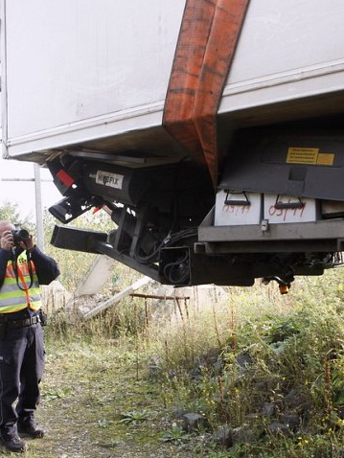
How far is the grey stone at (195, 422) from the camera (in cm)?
502.3
